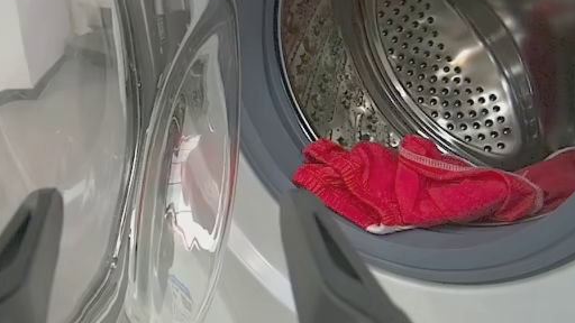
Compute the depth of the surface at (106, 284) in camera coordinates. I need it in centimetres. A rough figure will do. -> 25 cm
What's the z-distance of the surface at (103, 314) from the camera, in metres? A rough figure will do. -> 0.25 m
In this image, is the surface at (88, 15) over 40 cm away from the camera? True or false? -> false
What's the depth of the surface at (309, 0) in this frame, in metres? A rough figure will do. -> 0.67 m
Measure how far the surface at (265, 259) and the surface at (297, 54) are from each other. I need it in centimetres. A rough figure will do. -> 22 cm
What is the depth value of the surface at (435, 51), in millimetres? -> 771 mm
